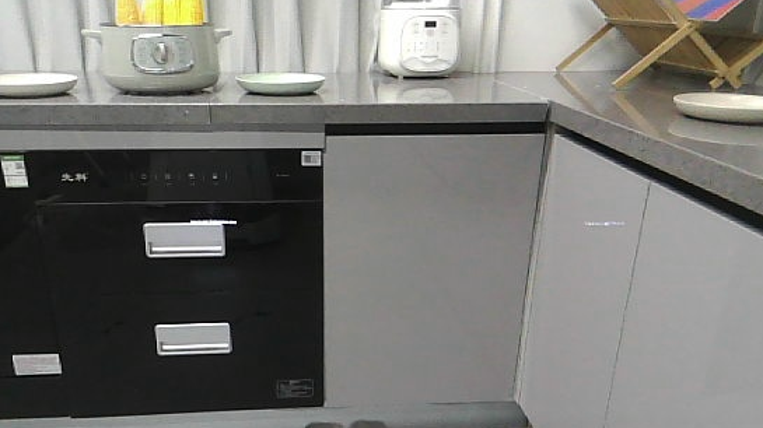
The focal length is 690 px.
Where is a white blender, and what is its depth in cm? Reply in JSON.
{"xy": [420, 14], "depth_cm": 172.2}
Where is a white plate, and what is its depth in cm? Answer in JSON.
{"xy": [737, 108], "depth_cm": 114.3}
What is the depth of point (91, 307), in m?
1.518
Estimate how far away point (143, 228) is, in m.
1.456
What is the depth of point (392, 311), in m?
1.584
